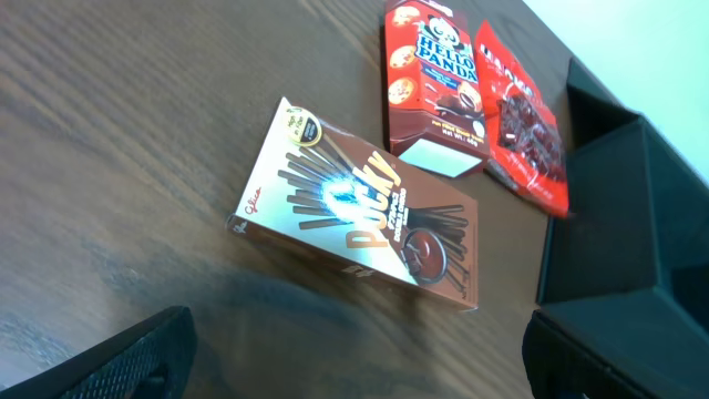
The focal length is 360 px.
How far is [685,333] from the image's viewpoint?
22.4 centimetres

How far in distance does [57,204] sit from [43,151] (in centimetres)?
2.5

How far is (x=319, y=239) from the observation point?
176 millimetres

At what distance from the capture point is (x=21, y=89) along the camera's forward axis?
0.156m

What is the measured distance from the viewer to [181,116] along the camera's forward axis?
0.189 meters

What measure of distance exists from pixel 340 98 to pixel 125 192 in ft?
0.482

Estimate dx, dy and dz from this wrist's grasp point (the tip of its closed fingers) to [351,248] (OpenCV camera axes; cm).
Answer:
(-0.2, -0.9, 8.8)

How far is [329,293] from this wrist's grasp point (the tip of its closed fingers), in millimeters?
101

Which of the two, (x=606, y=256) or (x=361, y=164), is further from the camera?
(x=606, y=256)

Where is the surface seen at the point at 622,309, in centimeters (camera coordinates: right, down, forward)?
(17.4, 7.2, 23.4)

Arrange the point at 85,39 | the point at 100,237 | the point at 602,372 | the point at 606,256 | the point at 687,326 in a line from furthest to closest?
1. the point at 606,256
2. the point at 687,326
3. the point at 85,39
4. the point at 100,237
5. the point at 602,372

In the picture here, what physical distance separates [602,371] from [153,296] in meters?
0.158

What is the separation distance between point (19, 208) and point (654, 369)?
0.394m

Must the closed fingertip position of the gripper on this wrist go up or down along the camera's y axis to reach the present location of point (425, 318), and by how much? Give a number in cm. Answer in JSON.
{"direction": "down", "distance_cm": 3.9}

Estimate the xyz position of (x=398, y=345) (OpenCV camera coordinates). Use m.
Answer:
(0.023, 0.082, 0.203)

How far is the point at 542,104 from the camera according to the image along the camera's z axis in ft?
1.149

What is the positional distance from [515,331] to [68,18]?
1.066 ft

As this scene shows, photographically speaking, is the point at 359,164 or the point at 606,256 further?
the point at 606,256

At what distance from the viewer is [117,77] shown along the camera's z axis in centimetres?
18.0

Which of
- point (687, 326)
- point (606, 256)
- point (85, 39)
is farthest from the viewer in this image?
point (606, 256)

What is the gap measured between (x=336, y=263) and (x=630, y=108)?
24.36 inches

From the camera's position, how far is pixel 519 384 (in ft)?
0.777

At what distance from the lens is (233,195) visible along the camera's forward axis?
187 millimetres

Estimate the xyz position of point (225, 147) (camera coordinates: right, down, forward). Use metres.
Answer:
(-0.072, -0.028, 0.195)

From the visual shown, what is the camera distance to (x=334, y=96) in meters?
0.250

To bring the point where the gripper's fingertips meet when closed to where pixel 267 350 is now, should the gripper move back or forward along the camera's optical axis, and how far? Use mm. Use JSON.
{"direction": "forward", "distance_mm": 72}

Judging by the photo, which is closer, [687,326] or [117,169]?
[117,169]
